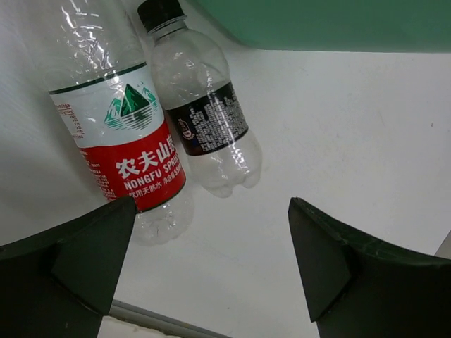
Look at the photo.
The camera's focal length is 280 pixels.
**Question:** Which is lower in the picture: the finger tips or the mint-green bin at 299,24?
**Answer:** the finger tips

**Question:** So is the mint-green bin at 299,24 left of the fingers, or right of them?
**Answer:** right

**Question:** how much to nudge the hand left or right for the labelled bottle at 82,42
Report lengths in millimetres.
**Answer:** 72 millimetres to the left

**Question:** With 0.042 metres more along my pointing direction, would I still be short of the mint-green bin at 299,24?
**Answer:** yes

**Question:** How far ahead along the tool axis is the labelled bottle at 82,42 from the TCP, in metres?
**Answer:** 0.071 metres

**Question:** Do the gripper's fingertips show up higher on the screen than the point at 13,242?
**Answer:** yes

